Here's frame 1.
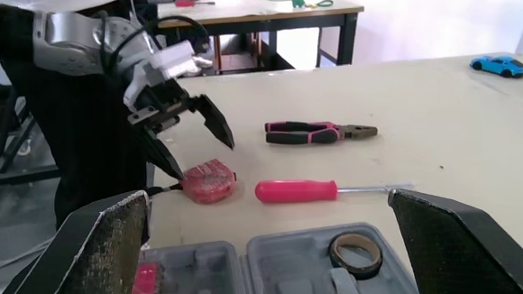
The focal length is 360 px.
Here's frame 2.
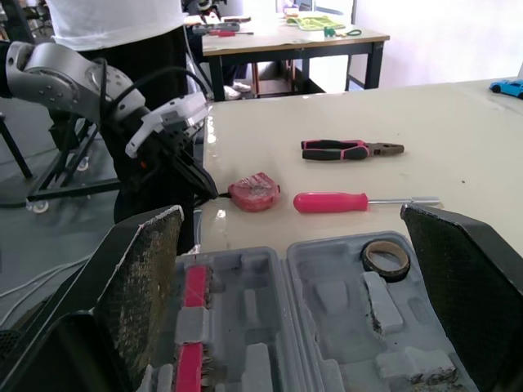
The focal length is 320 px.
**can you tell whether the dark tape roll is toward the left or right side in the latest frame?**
Right

